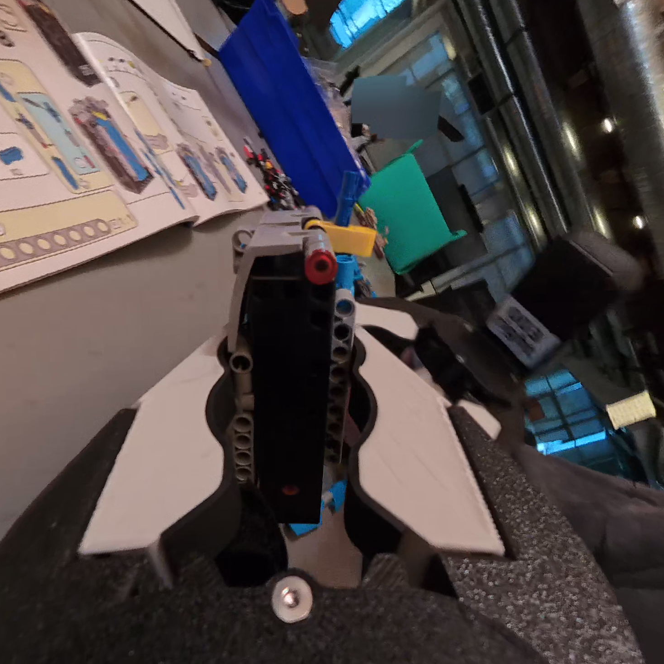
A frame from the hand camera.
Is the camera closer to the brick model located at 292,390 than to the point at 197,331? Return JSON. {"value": true}
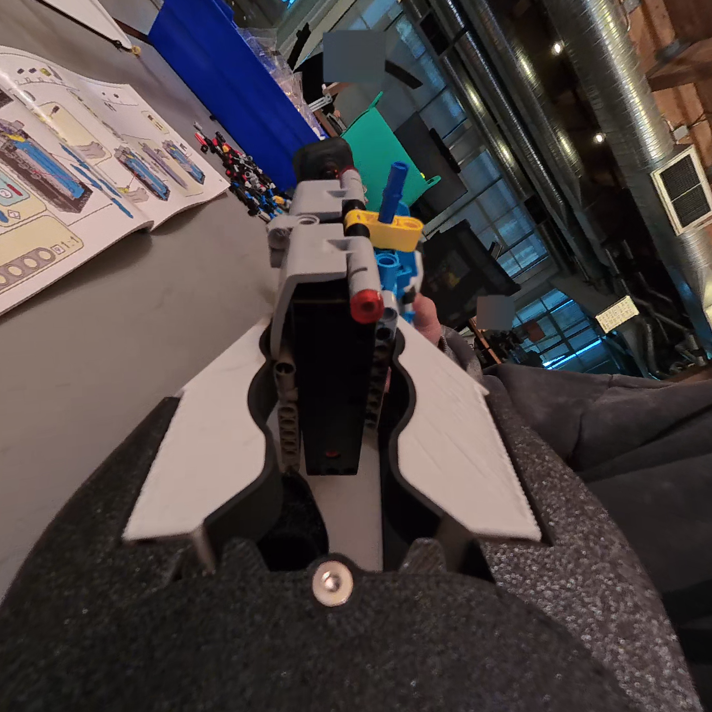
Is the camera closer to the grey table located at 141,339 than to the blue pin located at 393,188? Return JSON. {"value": false}
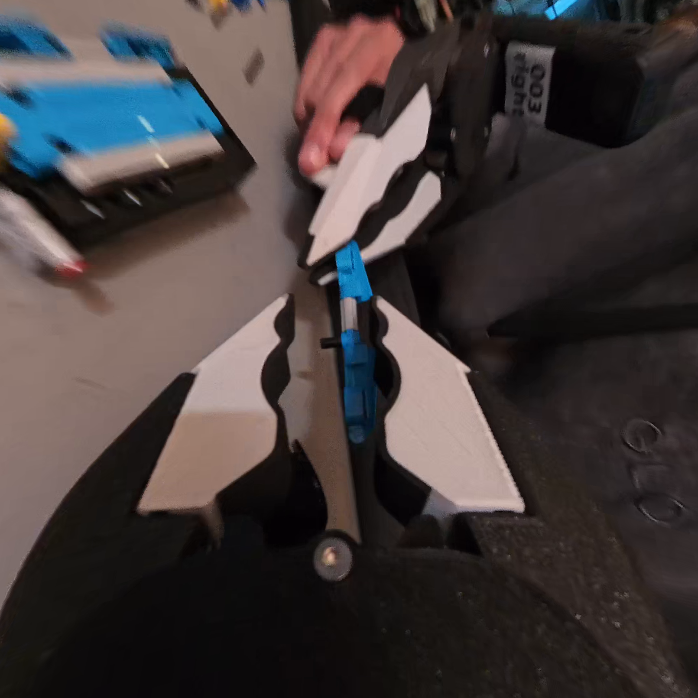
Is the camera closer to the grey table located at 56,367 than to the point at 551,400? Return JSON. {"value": true}
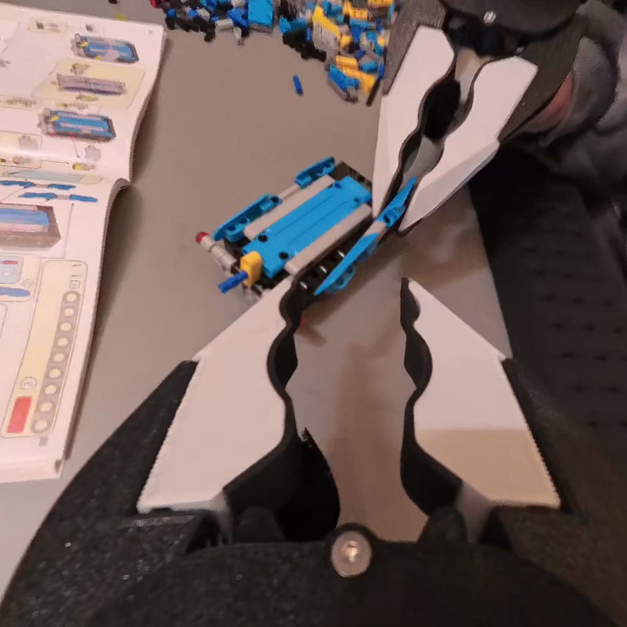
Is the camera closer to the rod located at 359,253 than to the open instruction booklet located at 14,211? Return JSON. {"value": true}
